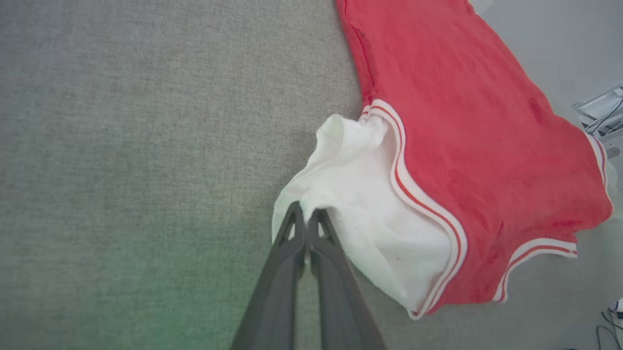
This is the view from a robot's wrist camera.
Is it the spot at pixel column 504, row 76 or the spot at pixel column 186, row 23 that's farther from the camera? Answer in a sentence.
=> It would be the spot at pixel column 504, row 76.
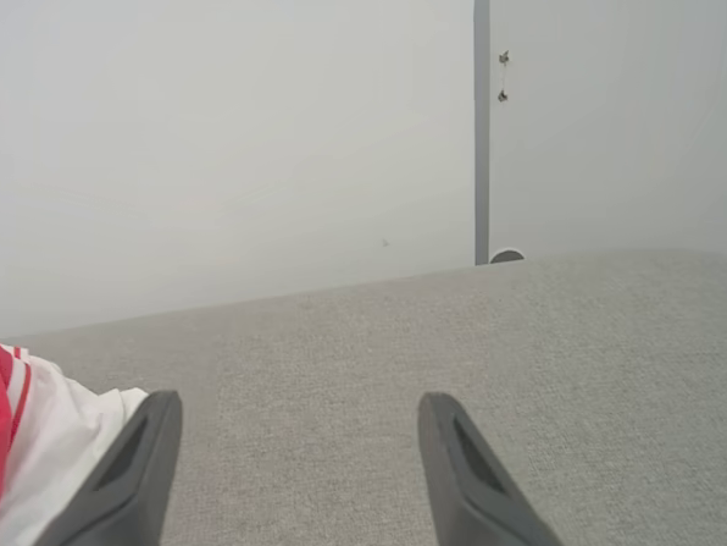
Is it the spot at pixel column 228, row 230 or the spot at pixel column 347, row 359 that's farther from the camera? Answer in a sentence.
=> It would be the spot at pixel column 228, row 230.
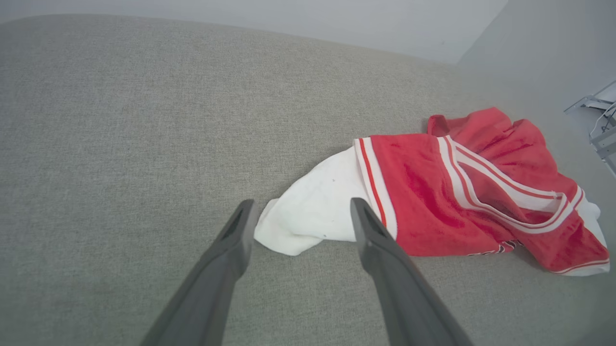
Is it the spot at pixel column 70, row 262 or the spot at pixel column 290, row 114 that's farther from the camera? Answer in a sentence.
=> It would be the spot at pixel column 290, row 114.
